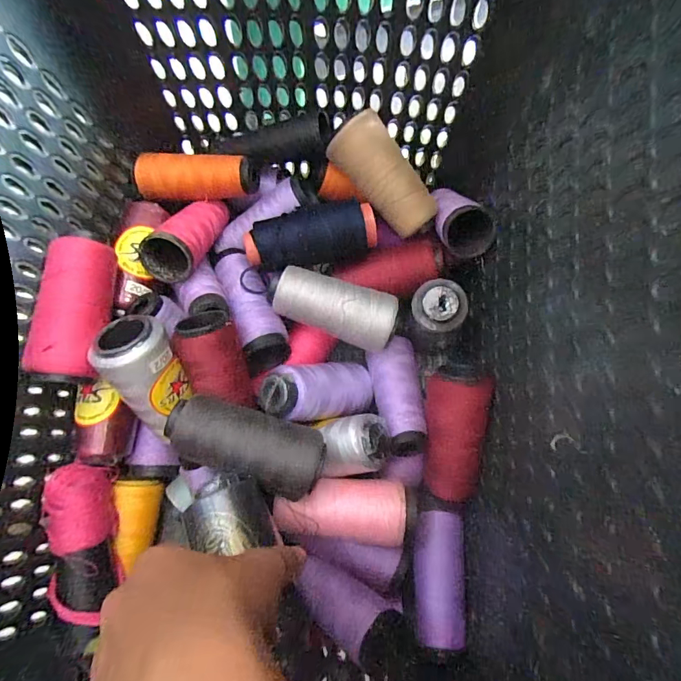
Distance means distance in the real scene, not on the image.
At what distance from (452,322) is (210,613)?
0.840 feet

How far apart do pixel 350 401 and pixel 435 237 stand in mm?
169

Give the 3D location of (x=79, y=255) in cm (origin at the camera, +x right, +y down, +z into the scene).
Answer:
(-19.3, -6.3, 31.7)

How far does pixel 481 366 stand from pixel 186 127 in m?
0.351

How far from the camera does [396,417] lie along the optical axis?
1.162 feet

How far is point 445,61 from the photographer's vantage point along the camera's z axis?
338 mm

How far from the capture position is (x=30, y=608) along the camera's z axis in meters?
0.305

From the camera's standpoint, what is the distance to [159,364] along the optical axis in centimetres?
30.4

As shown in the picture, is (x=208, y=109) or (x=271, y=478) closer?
(x=271, y=478)

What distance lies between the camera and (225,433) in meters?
0.313

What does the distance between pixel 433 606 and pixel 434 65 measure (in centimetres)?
42.7

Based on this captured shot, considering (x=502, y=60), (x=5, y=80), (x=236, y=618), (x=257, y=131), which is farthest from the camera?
(x=257, y=131)

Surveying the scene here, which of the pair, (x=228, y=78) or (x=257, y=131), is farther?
(x=257, y=131)

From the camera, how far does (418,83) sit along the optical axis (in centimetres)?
36.0

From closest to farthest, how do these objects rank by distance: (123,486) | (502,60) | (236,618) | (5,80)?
(236,618) → (5,80) → (502,60) → (123,486)

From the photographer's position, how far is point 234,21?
1.052ft

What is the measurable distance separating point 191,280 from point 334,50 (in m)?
0.220

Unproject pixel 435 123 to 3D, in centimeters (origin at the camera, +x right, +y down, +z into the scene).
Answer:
(8.8, -20.0, 39.4)

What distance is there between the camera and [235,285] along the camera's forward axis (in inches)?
14.99

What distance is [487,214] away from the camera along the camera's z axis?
36.3cm

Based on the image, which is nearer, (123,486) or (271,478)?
(271,478)

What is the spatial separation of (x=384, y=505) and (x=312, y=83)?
35.8 cm

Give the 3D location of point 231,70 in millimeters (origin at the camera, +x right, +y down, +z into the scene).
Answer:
(-91, -225, 357)
